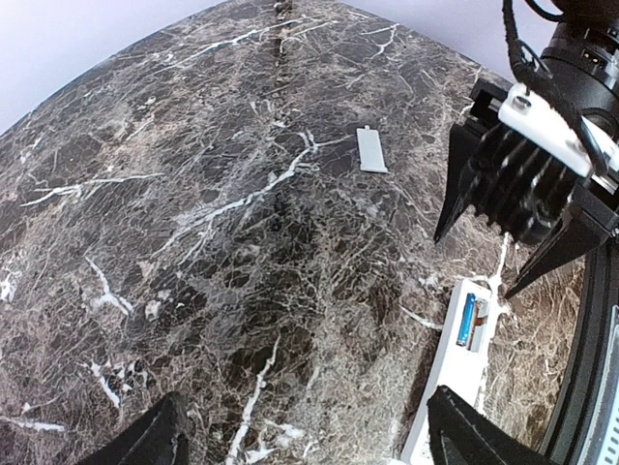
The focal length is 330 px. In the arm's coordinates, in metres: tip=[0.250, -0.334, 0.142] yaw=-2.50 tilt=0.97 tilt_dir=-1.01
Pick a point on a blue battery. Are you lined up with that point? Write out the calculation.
Blue battery: at (469, 307)
Spot straight below the gripper: (286, 414)
Offset right in the picture ~ 0.140 m
Offset up in the picture ~ 0.069 m
Picture right, in the arm's axes = (cos(yaw), sin(yaw)) = (cos(-2.50), sin(-2.50)) = (-0.801, -0.598)
Picture up, in the arm's axes = (-sin(yaw), cos(yaw)) = (0.598, -0.801)
Move = offset right * picture right + offset up * picture up = 0.140 * (-0.801, -0.598) + 0.069 * (0.598, -0.801) = (-0.071, -0.139) m
New position = tip + move = (0.250, -0.334) + (-0.071, -0.139) = (0.179, -0.473) m
Length of the move = sqrt((-0.071)**2 + (-0.139)**2) = 0.156 m
Lined up (within 0.02 m)? 0.156 >= 0.02, so no
